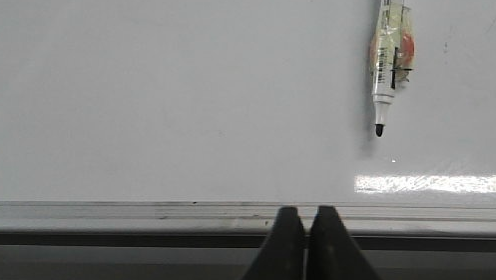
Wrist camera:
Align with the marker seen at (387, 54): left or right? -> Easy: right.
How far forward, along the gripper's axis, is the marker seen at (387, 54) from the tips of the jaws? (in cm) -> Estimated 21.0 centimeters.
